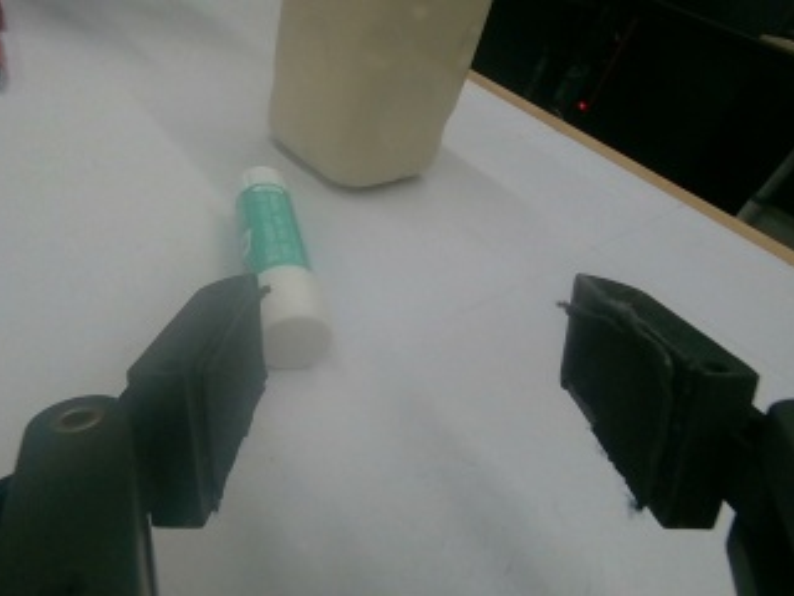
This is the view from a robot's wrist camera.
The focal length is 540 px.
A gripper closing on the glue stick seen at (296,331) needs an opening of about 0.7 inches.
